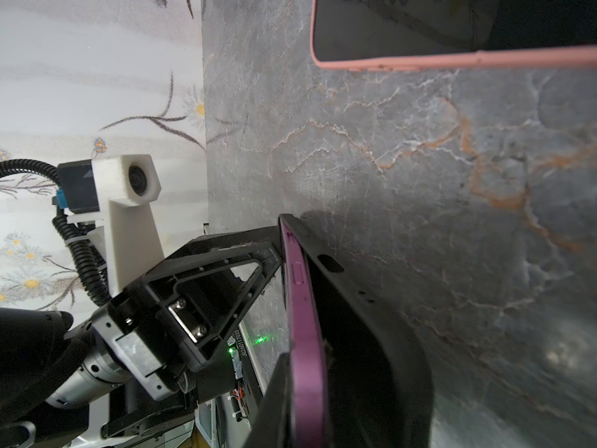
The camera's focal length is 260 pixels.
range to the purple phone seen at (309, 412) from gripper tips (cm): 4
